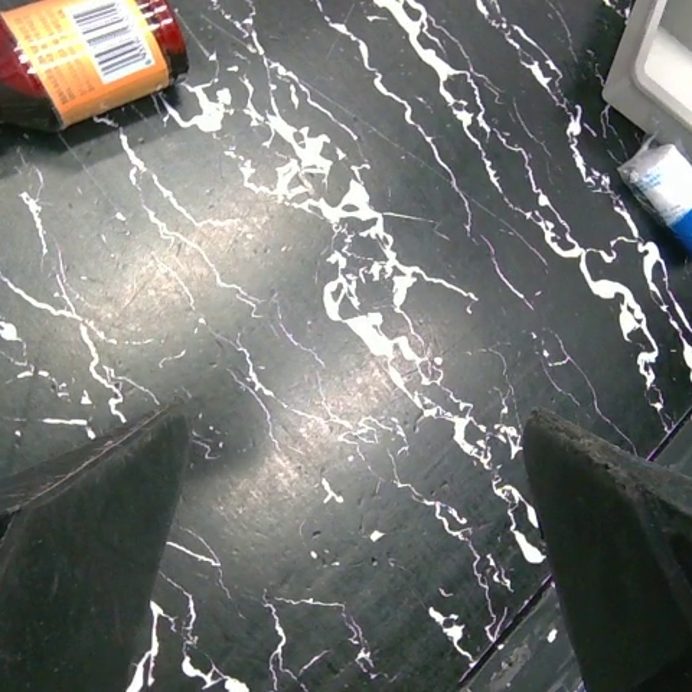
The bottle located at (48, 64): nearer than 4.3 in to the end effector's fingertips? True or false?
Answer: false
